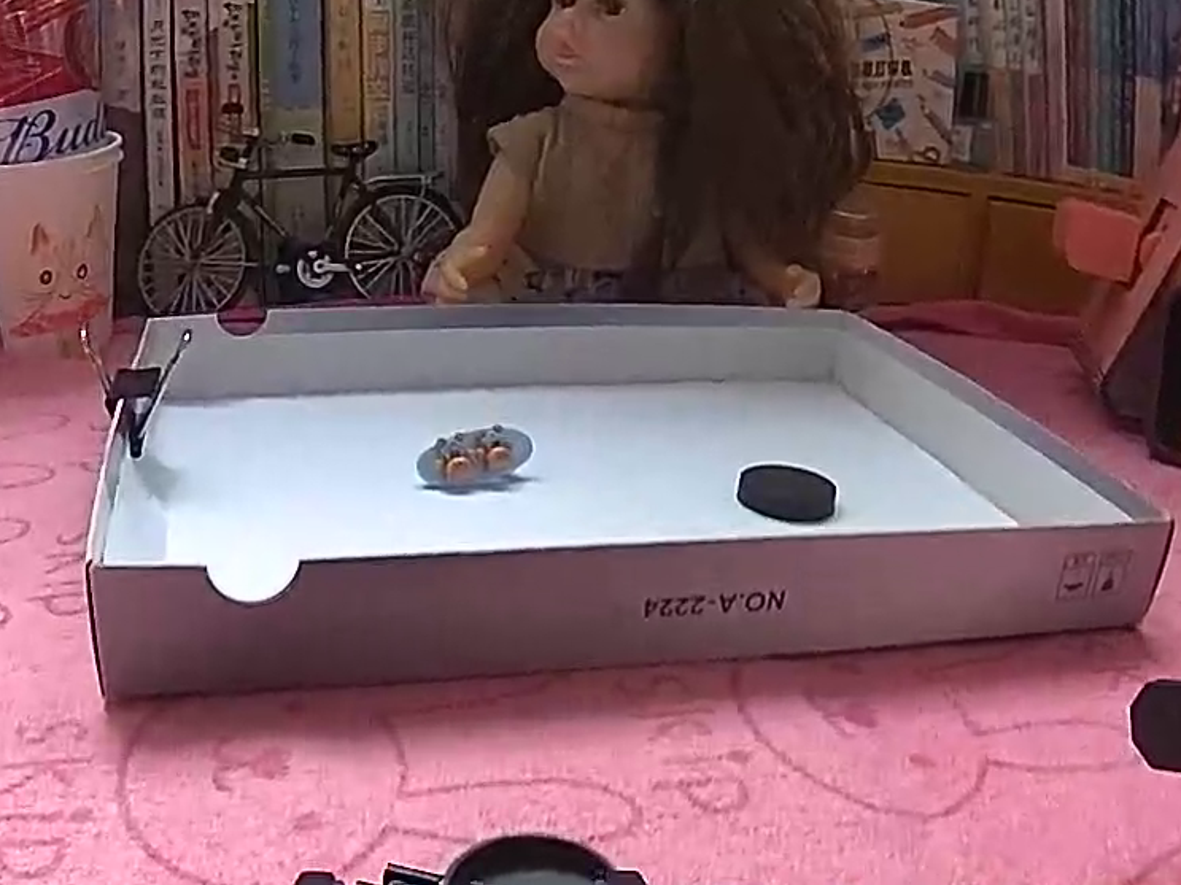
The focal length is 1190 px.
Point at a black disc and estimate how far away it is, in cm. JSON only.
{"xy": [779, 491], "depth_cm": 38.3}
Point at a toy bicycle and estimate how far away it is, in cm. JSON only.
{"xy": [213, 255], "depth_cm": 57.7}
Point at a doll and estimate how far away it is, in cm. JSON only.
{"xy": [655, 69], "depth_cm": 48.5}
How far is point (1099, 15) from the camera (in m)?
0.616
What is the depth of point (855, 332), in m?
0.493
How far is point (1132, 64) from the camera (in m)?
0.639
